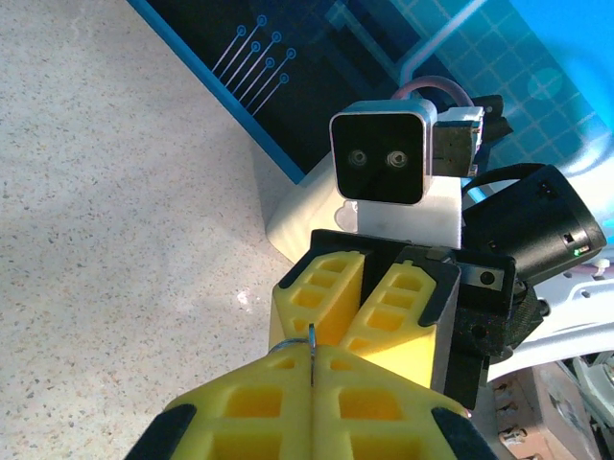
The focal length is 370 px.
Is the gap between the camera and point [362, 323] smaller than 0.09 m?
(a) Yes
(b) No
b
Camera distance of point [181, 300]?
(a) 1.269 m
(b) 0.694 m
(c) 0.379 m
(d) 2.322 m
c
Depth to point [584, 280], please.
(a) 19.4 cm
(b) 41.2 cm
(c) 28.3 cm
c
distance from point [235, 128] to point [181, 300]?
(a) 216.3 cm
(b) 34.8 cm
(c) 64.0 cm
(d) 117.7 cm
b
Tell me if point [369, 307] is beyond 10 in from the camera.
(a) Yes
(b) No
b
